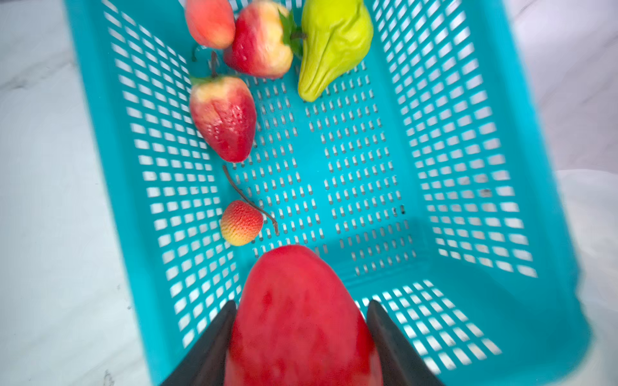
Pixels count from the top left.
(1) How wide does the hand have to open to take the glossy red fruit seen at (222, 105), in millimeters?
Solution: Somewhere near 55 mm.
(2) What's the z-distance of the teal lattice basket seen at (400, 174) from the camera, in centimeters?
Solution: It's about 23.2 cm away.
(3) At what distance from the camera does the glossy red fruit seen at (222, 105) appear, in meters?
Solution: Somewhere near 0.190 m.
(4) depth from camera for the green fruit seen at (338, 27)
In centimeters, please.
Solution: Estimated at 18.1 cm.
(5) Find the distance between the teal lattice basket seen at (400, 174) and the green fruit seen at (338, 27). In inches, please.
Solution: Estimated: 5.7 in.
